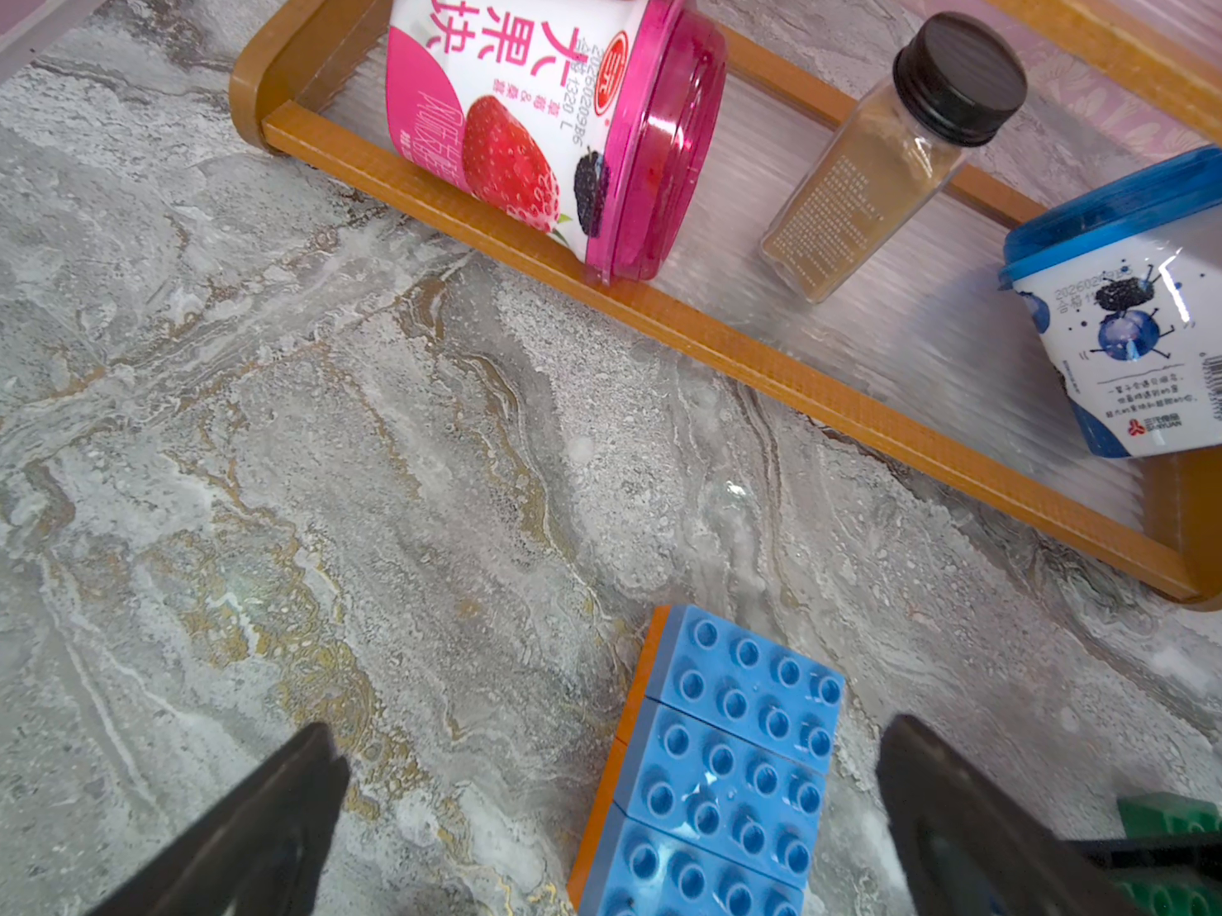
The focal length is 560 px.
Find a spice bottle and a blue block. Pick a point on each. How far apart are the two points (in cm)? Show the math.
Spice bottle: pixel (935, 112), depth ≈ 18.6 cm
Blue block: pixel (726, 676), depth ≈ 18.9 cm
Offset across the image ≈ 19.1 cm
Depth offset = 18.9 − 18.6 = 0.3 cm
Total distance = √(offset across the image² + depth offset²) = √(19.1² + 0.3²) = 19.1 cm
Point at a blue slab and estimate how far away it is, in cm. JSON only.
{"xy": [659, 886], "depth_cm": 16.6}
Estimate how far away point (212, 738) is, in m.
0.182
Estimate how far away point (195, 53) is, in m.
0.253
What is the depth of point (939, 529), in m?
0.274
